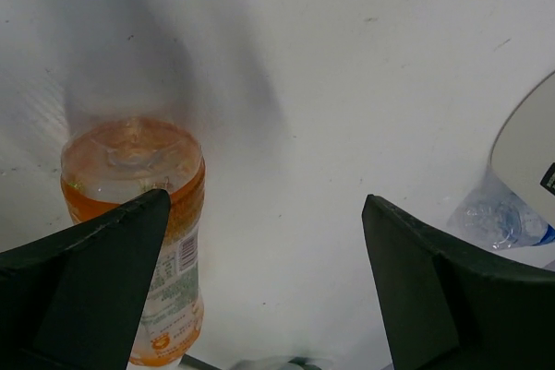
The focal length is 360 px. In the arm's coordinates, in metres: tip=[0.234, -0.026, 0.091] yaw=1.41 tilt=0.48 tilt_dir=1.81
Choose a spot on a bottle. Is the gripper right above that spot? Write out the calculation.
Bottle: pixel (124, 158)
Going straight down, the gripper lands at: (207, 104)
Offset right in the picture ≈ -0.048 m
Offset up in the picture ≈ 0.005 m, ignoring height (the point only appears below the landing spot because of the viewpoint)
Picture right, in the arm's axes = (cos(yaw), sin(yaw)) = (cos(1.41), sin(1.41)) = (0.160, 0.987)
Picture up, in the arm's axes = (-sin(yaw), cos(yaw)) = (-0.987, 0.160)
Move = offset right × picture right + offset up × picture up = -0.048 × (0.160, 0.987) + 0.005 × (-0.987, 0.160) = (-0.013, -0.047) m
New position = tip + move = (0.234, -0.026) + (-0.013, -0.047) = (0.221, -0.073) m
Length of the move = √((-0.013)² + (-0.047)²) = 0.049 m
Lined up (within 0.02 m)? 0.049 ≥ 0.02, so no
